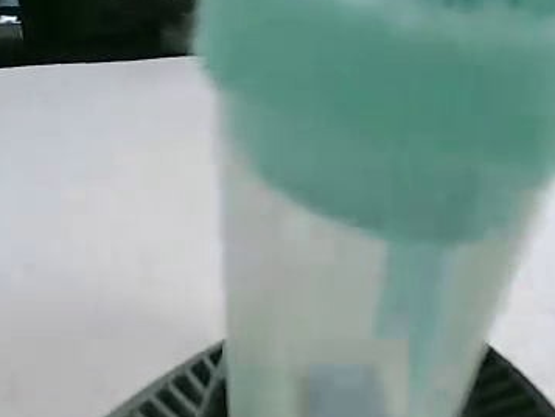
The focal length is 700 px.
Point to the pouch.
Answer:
[386, 139]

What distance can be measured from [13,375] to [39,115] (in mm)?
186

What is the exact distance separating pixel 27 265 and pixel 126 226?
0.048 m

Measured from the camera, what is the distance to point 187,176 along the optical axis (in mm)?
365

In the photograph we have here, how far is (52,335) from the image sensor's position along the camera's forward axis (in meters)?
0.286

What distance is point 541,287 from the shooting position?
0.305 m

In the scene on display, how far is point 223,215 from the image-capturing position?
337 mm

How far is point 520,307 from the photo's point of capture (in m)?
0.296

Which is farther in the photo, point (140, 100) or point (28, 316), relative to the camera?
point (140, 100)

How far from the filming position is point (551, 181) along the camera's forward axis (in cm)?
35.7

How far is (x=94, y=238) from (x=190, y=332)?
76 millimetres

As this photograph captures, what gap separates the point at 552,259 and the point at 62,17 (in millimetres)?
590

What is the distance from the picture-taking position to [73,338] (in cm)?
28.5

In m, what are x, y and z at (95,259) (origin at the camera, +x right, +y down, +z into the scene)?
(-0.082, 0.023, 0.319)

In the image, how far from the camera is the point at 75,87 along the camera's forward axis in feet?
1.424

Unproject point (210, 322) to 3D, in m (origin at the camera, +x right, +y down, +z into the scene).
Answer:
(-0.028, 0.047, 0.290)

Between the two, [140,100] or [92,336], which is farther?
[140,100]
